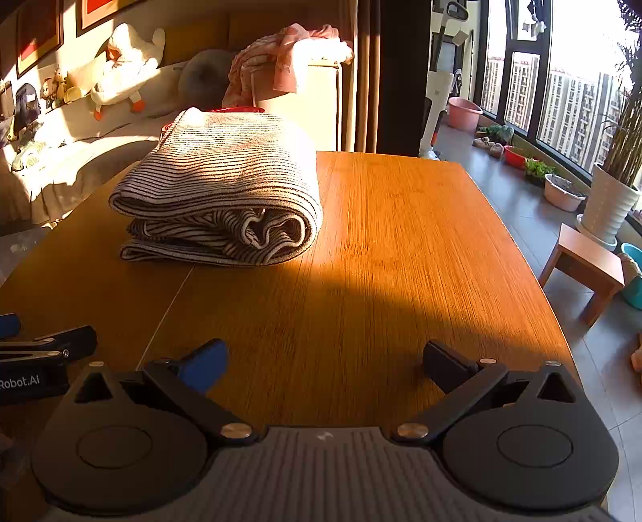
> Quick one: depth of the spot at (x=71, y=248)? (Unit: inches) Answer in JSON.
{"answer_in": 9.1}
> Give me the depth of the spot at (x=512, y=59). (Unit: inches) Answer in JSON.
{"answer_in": 80.0}
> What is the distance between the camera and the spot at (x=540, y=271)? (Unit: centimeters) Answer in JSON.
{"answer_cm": 104.1}
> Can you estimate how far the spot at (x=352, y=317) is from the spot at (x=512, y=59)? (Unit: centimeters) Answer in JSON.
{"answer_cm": 350.0}
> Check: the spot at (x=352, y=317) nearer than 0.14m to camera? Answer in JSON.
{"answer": false}
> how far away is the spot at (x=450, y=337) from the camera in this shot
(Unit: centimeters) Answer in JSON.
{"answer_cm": 16.1}
